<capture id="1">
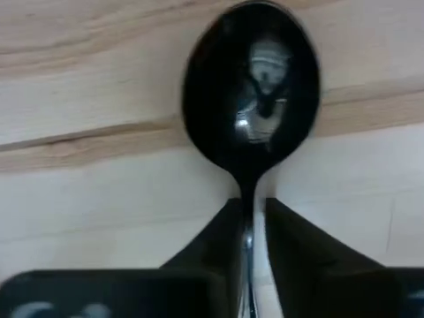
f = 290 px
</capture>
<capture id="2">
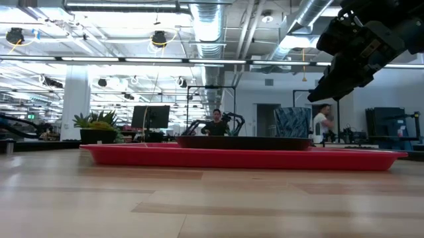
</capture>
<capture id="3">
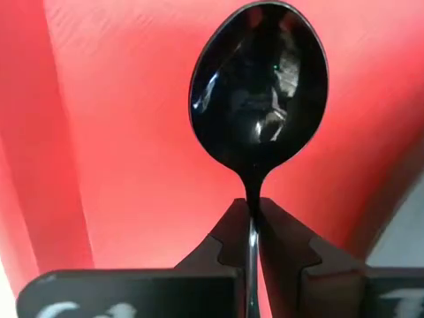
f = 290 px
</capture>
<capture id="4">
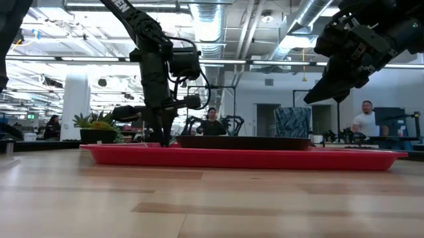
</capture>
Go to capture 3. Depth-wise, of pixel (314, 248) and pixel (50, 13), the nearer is pixel (314, 248).
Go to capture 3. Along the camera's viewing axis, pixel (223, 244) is 2.7in out.
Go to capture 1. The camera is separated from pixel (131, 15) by 3.2in.
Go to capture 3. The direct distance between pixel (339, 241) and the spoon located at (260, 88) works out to 3.6in.
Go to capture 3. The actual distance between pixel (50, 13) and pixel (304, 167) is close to 4.1in.
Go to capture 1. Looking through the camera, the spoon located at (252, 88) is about 3.2in away.
